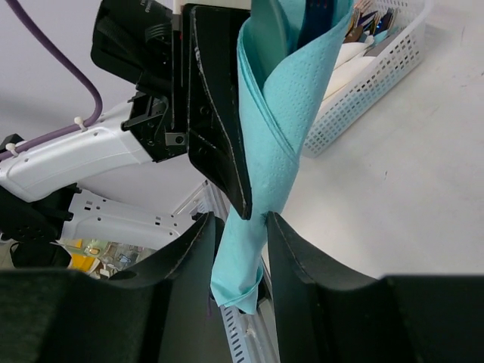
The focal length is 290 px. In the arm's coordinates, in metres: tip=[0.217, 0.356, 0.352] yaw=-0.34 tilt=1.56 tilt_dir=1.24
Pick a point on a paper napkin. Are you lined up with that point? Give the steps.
Paper napkin: at (291, 113)
Going straight down, the gripper lands at: (258, 228)
Gap right in the picture ≈ 0.048 m
Gap up in the picture ≈ 0.022 m
Picture right, in the arm's axes = (cos(yaw), sin(yaw)) = (cos(-0.34), sin(-0.34)) = (0.943, -0.333)
Picture up, in the arm's axes = (-sin(yaw), cos(yaw)) = (0.333, 0.943)
Move = gap right × picture right + gap up × picture up = 0.048 × (0.943, -0.333) + 0.022 × (0.333, 0.943) = (0.053, 0.005) m
Target = tip + move = (0.217, 0.356) + (0.053, 0.005) = (0.270, 0.361) m
Length of the move = √(0.053² + 0.005²) = 0.053 m
Lined up (within 0.02 m)? 0.053 ≥ 0.02, so no
